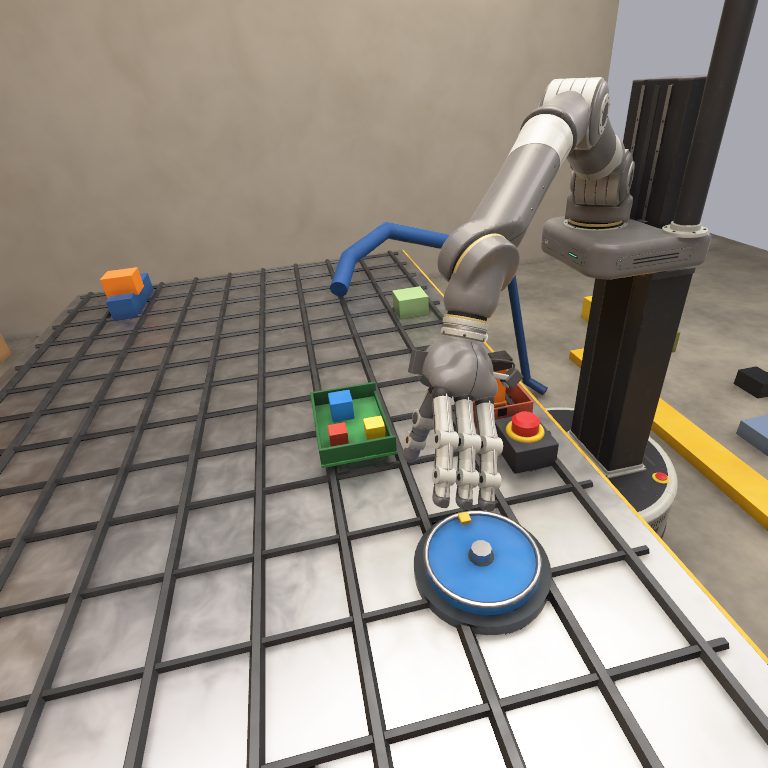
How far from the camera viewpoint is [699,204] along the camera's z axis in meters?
1.02

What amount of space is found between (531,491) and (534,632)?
25.1 cm

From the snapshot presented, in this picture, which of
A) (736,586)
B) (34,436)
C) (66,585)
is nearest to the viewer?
(66,585)

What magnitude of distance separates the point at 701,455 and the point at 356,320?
4.761 ft

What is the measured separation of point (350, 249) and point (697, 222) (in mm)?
1009

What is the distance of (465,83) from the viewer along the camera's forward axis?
3.26m

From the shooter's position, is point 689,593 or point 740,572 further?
point 740,572

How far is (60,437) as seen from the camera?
1.06m

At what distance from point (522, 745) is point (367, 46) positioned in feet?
11.74

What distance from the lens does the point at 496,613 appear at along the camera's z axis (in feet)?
2.01

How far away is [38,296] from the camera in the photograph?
338.1 centimetres

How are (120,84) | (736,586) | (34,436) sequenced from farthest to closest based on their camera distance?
1. (120,84)
2. (736,586)
3. (34,436)

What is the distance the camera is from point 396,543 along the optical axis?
74.3 cm

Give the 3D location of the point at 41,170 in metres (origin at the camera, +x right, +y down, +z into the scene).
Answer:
(-2.144, -1.336, 3.017)

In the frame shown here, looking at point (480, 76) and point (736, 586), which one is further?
point (480, 76)

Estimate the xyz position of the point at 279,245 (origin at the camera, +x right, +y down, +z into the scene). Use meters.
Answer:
(-0.769, -1.019, 3.545)

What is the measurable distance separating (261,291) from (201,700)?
1.36 metres

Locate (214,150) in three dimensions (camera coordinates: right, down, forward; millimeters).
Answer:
(-1110, -1529, 3156)

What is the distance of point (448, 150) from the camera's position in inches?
136.03

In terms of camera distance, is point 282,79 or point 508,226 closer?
point 508,226

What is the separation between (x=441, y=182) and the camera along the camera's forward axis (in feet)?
11.67

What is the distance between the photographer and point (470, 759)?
0.50 m

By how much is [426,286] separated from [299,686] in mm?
1290
